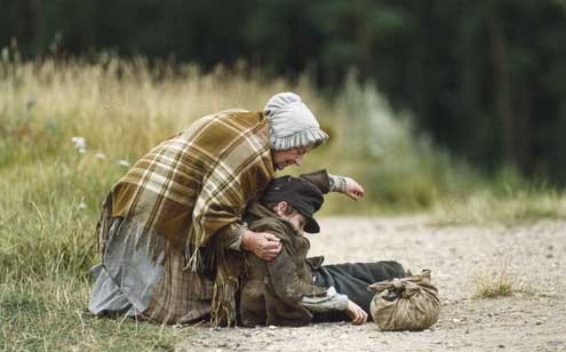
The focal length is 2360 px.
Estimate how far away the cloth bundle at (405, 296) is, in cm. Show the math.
Endpoints: (370, 302), (440, 302)
Physical size ≈ 30.7 cm
Size in pixels = 440 - 370 = 70 px
Distance from the camera = focal length · physical size / size in pixels = 2360 · 30.7 / 70 = 1035.0 cm
